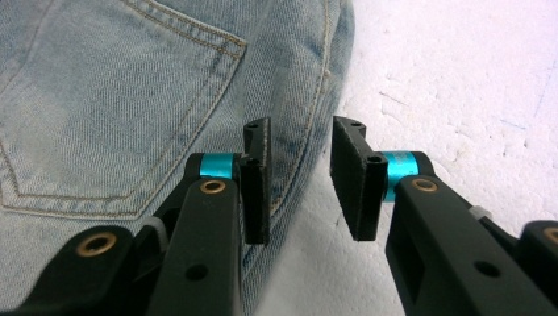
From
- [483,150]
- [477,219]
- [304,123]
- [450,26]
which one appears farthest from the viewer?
[450,26]

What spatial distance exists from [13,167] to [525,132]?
0.22m

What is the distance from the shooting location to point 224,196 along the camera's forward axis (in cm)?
6.9

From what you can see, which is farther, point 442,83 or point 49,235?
point 442,83

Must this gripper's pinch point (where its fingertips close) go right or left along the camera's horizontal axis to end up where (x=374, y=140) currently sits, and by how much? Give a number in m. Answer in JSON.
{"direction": "right", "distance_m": 0.036}

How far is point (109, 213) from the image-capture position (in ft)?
0.35

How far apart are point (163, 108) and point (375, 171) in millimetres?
91

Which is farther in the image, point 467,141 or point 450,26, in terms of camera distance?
point 450,26

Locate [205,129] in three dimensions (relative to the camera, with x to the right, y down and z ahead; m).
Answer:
(-0.029, -0.011, 0.115)

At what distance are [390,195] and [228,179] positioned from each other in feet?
0.15

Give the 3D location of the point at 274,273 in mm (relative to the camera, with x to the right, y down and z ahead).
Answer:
(-2, 45, 112)

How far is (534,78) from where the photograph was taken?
13.8cm

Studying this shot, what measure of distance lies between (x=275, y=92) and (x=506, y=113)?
11.0cm

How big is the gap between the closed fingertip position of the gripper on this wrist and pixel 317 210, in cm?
2.0

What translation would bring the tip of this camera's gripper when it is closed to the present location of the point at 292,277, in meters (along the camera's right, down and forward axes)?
(-0.003, 0.040, 0.000)

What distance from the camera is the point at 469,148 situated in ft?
0.42

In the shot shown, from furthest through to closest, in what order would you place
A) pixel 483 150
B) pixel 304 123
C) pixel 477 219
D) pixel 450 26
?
pixel 450 26 → pixel 483 150 → pixel 304 123 → pixel 477 219

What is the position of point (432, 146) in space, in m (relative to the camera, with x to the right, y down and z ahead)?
(0.070, -0.005, 0.129)

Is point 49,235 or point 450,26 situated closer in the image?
point 49,235

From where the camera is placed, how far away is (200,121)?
0.12 m

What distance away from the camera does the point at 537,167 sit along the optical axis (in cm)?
12.0

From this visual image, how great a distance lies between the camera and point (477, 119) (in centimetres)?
13.3

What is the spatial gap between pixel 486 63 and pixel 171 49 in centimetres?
15.7

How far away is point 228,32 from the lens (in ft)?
0.42

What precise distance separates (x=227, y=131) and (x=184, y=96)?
2.9 cm

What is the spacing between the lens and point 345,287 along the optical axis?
109 millimetres

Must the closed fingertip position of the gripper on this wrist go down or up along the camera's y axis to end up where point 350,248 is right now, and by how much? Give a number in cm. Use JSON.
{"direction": "down", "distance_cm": 3.0}
